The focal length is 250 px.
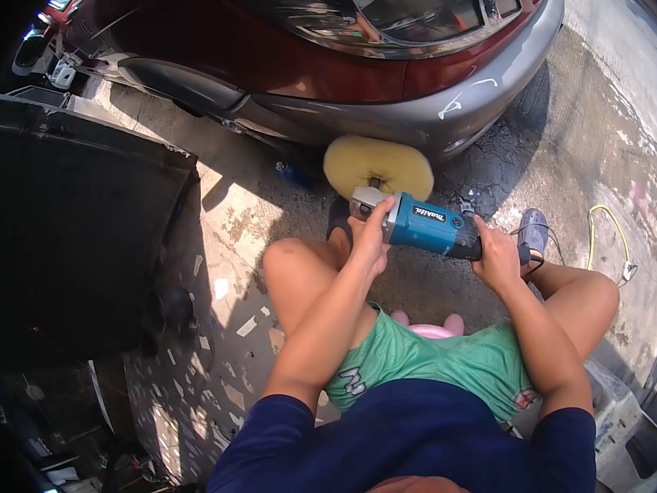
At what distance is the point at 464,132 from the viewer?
465 mm

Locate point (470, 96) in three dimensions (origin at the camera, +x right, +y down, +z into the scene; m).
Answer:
(0.212, -0.233, 0.292)

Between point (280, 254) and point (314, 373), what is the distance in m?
0.216

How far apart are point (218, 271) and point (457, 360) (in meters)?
1.111

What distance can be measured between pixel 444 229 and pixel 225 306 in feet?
3.587

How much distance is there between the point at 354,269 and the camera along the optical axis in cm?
41.4

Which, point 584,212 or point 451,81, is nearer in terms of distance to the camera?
point 451,81

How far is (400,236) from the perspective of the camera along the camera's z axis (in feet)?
1.463

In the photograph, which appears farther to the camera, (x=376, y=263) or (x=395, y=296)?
(x=395, y=296)

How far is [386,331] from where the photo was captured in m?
0.478

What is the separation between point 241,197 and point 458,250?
3.214 feet

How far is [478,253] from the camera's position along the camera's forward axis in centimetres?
41.6

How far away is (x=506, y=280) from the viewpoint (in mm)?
366

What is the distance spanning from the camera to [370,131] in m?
0.416

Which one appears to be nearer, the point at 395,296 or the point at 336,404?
the point at 336,404

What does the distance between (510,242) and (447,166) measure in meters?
0.508

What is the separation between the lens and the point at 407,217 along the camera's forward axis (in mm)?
432

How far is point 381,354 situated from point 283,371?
7.68 inches

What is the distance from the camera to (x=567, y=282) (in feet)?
1.196

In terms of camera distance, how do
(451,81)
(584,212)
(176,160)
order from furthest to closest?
(176,160) > (584,212) > (451,81)

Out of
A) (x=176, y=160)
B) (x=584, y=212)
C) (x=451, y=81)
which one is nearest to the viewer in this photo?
(x=451, y=81)

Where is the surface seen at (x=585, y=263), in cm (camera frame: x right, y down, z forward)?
(99.3, 5.9, 59.3)

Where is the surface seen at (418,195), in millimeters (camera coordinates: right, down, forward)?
(186, -106, 494)
